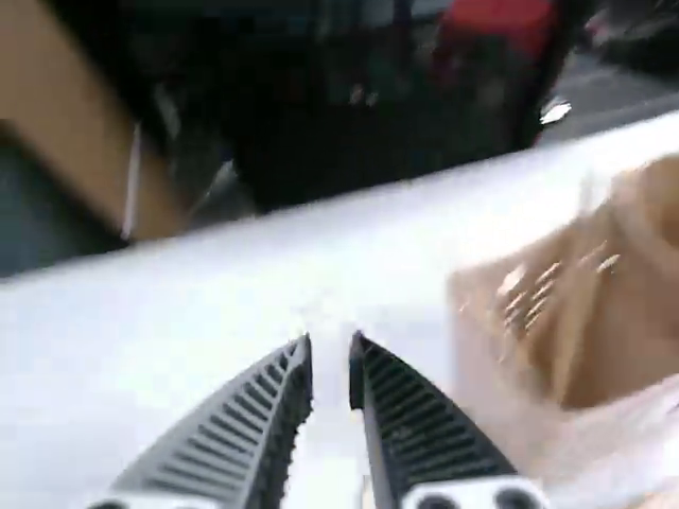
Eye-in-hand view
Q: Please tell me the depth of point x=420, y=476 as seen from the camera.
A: 8.2 cm
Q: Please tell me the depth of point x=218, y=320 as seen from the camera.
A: 39.8 cm
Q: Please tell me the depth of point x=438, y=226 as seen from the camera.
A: 43.2 cm
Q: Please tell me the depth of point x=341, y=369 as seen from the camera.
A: 35.4 cm
